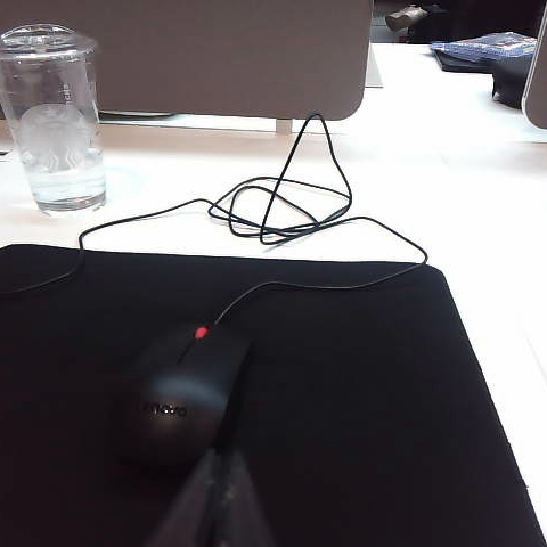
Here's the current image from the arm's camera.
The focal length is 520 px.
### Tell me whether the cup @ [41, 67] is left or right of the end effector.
left

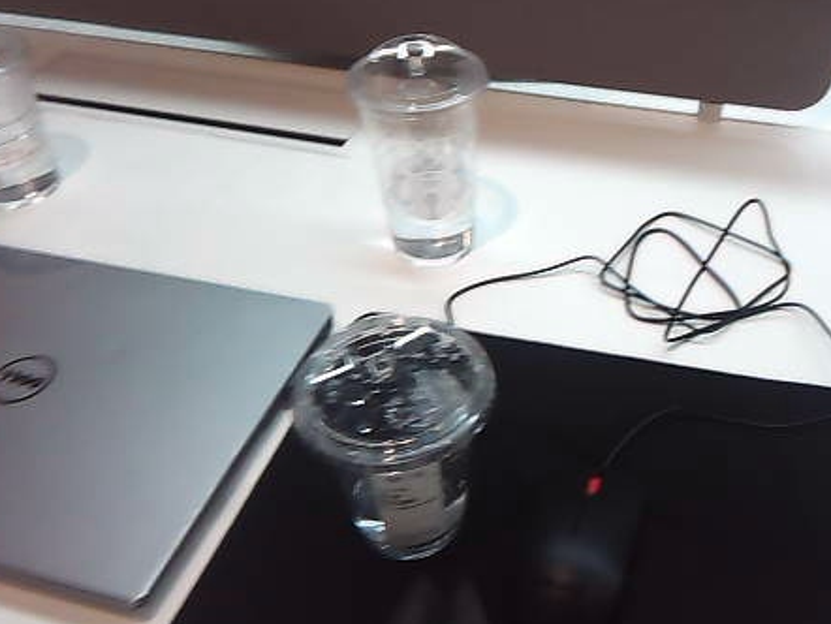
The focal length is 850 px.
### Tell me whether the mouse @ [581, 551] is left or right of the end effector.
right

